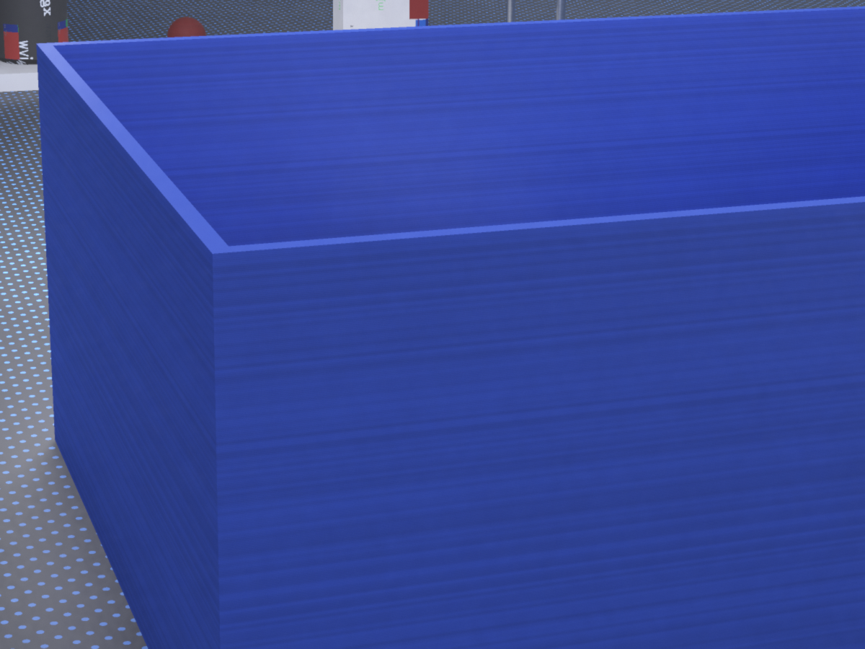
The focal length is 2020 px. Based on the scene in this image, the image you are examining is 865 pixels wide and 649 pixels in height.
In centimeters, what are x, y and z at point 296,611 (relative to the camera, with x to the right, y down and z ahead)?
(-5.0, 10.5, 74.1)

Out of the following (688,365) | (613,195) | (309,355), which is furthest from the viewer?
(613,195)

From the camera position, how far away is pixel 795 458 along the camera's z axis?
2.600 ft

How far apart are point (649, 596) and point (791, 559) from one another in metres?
0.062

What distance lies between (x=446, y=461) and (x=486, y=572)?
0.163 ft

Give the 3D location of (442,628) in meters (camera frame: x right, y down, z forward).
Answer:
(0.004, 0.115, 0.763)

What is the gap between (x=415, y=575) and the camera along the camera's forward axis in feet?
2.468

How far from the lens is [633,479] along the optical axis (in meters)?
0.771

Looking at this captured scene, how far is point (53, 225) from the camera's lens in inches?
41.14

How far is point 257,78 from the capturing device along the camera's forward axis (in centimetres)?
108.3

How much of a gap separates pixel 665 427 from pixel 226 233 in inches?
15.78

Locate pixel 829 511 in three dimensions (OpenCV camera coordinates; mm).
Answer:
(158, 74, 806)

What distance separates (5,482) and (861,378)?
47.7cm

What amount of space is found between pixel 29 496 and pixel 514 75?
352 mm

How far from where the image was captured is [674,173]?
3.881ft

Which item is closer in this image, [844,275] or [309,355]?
[309,355]

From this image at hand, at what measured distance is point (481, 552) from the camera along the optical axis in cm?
75.9

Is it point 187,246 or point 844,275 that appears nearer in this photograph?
point 187,246

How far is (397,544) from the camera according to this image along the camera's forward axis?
2.447ft

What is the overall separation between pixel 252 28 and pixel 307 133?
4.143ft

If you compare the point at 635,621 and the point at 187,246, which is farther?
the point at 635,621

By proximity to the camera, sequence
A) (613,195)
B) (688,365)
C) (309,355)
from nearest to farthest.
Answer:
(309,355) → (688,365) → (613,195)

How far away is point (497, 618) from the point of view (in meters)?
0.770
